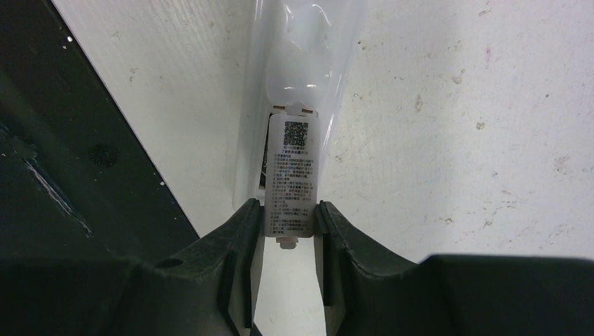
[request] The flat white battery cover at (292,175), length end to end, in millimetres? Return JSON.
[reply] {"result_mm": 55}
